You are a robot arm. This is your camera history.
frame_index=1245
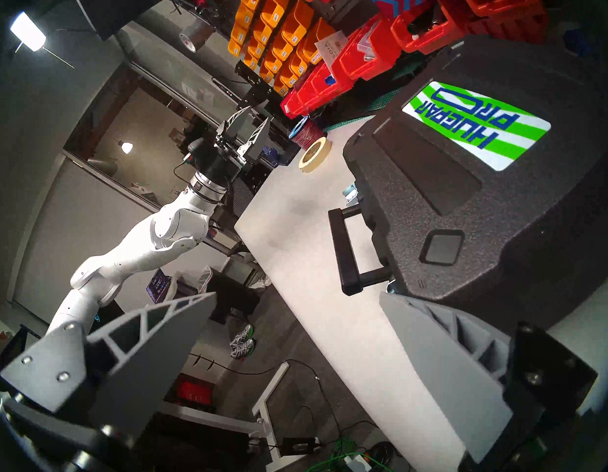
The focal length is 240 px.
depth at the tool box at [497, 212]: 107mm.
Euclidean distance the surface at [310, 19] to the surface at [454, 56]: 520mm.
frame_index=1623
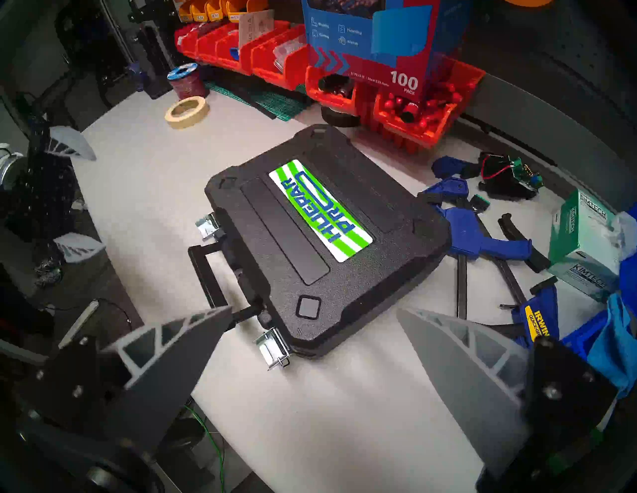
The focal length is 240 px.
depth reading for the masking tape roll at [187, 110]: 620mm.
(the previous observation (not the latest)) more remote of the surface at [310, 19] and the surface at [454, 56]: The surface at [310, 19].
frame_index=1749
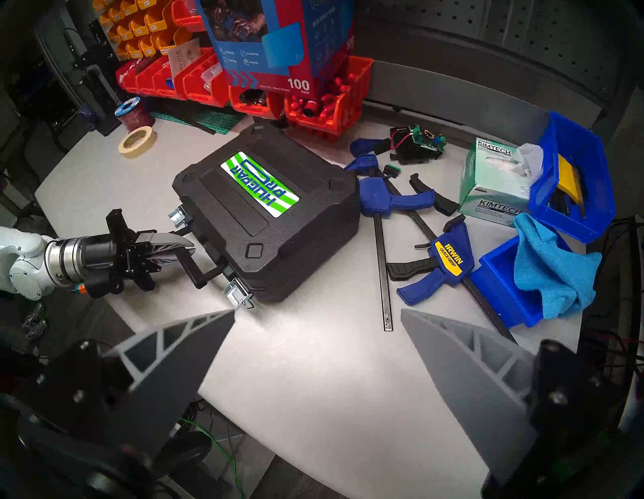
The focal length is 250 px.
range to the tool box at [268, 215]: 326mm.
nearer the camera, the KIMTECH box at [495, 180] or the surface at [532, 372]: The surface at [532, 372].
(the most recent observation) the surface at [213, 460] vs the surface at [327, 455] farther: The surface at [213, 460].
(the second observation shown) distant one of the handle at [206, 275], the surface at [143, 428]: The handle at [206, 275].
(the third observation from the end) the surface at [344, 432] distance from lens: 1058mm.
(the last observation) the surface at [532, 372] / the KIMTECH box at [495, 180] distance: 399mm.
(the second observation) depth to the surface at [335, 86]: 376mm.
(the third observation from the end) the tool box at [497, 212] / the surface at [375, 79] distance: 719mm.
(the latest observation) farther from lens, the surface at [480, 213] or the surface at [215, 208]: The surface at [480, 213].
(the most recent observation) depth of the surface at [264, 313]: 376mm.
